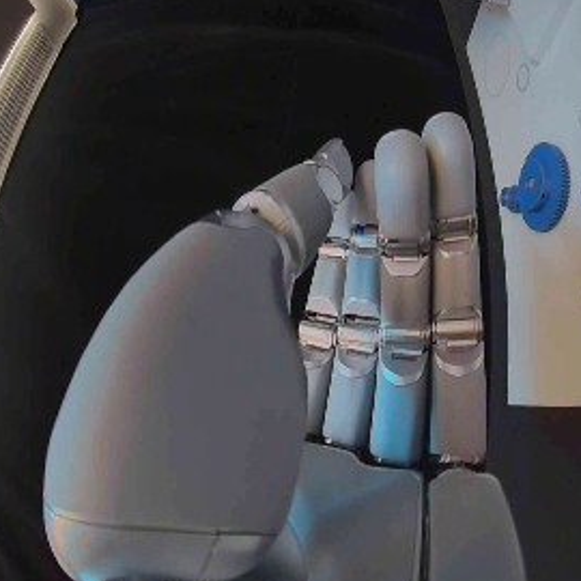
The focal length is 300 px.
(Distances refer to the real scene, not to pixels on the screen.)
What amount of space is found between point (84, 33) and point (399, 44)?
1.477m

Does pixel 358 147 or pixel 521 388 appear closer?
pixel 521 388

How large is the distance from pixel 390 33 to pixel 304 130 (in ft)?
1.278

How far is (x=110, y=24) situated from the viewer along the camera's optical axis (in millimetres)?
970

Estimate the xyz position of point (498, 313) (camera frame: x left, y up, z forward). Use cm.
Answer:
(-23.3, -2.3, 28.3)

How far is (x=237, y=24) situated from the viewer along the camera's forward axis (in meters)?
0.779

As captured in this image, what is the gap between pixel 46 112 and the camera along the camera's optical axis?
3.013 feet

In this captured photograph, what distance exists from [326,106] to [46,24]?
1643 mm

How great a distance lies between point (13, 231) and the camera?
79.0 cm

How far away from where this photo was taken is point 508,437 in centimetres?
23.6

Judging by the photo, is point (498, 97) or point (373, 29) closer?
point (498, 97)

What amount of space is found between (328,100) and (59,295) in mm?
877

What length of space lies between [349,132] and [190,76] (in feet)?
1.685

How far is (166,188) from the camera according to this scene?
27.11 inches

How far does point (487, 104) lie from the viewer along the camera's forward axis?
295 millimetres

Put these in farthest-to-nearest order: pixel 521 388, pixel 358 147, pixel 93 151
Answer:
pixel 93 151 > pixel 358 147 > pixel 521 388

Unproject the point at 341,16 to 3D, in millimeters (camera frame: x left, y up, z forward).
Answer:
(-166, 657, 723)

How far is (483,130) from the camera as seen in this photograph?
31.5 cm

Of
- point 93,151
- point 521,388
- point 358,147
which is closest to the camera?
point 521,388

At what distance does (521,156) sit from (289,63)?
657mm

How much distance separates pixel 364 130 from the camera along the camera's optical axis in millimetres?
629

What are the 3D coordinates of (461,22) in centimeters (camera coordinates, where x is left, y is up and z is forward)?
(-27.8, 32.9, 34.0)

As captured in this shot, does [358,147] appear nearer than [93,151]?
Yes
